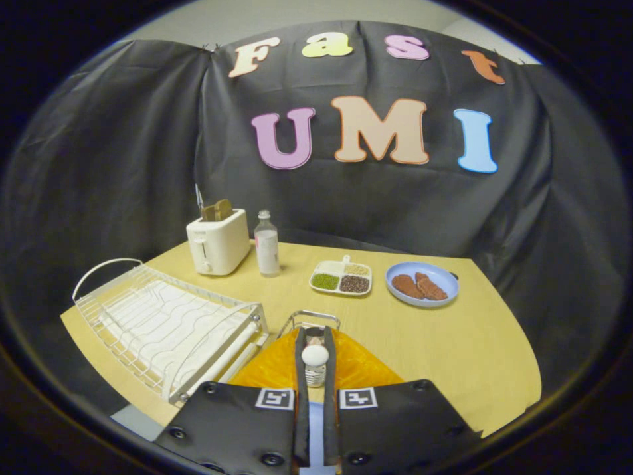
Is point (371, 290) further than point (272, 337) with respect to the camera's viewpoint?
Yes

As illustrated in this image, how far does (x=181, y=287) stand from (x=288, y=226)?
53.0 centimetres

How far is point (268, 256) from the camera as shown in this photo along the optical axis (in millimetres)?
537

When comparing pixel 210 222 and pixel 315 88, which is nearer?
pixel 210 222

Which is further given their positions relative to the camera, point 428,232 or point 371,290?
point 428,232

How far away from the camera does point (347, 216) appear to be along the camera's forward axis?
816mm

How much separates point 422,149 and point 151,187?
109.7 cm

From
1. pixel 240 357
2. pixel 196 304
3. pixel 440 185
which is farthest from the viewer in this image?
pixel 440 185

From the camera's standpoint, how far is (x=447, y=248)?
0.707 meters

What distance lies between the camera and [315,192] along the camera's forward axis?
82.0 centimetres

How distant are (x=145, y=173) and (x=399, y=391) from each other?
1.059 metres

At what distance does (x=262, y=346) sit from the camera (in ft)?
1.100

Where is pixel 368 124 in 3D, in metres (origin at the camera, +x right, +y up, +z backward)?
(0.187, 0.467, -0.665)

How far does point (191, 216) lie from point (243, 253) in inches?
21.71

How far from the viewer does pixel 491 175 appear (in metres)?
0.566

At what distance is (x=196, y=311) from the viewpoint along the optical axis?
40.3 cm

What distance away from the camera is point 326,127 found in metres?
0.714

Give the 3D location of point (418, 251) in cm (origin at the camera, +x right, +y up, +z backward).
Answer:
(38.6, -5.8, -76.2)

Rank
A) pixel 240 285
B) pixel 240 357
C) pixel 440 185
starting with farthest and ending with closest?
pixel 440 185 > pixel 240 285 > pixel 240 357

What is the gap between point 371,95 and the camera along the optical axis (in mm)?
616

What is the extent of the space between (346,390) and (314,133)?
0.849 metres

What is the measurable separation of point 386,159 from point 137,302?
36.72 inches

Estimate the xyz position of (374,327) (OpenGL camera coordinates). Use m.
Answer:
(0.115, -0.202, -0.380)
